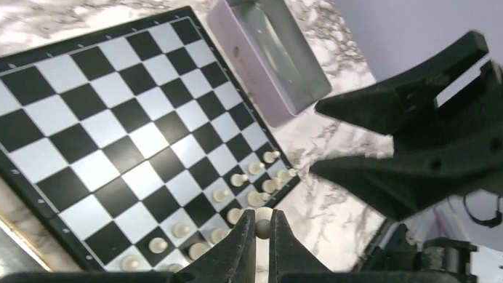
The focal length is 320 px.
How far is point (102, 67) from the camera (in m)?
0.329
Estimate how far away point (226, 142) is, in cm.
40.4
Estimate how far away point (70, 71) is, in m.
0.309
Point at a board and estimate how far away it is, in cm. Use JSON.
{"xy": [117, 127], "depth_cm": 32.6}
